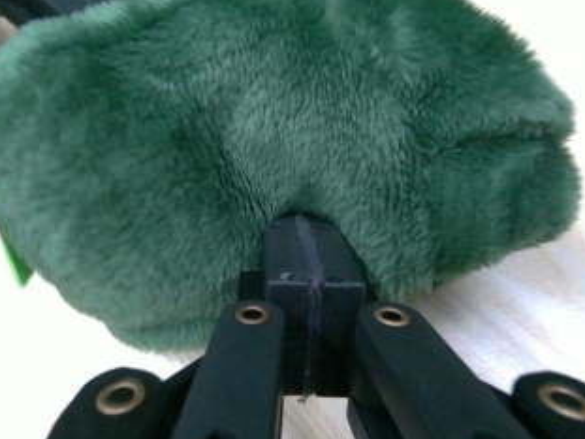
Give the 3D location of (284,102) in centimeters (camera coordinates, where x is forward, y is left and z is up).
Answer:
(10.1, 0.2, 2.9)

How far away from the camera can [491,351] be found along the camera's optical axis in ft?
0.37

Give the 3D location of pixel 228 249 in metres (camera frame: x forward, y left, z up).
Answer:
(0.088, 0.014, -0.007)

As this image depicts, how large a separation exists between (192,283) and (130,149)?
36 mm

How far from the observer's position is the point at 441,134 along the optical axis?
3.97 inches

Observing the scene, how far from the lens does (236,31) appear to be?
0.316 feet

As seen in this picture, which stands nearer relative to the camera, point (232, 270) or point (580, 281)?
point (232, 270)

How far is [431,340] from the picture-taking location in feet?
0.22

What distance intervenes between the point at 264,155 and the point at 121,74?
0.128ft

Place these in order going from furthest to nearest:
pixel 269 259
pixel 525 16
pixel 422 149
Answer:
1. pixel 525 16
2. pixel 422 149
3. pixel 269 259

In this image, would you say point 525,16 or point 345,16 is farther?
point 525,16

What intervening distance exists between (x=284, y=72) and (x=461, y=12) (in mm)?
41

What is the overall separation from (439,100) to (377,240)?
0.04m

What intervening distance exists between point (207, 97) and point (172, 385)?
0.07 m

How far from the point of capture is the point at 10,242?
8.0cm

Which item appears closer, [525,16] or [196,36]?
[196,36]

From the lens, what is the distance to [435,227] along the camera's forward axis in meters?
0.10

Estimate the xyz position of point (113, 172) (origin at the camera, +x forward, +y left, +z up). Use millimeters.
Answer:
(94, 43, 11)

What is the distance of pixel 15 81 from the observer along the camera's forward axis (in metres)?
0.07

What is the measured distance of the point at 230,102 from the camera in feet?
0.33

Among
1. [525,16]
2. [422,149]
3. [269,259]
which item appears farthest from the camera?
[525,16]

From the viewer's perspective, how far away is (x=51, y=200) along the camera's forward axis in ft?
0.30

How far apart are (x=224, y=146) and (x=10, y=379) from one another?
95mm
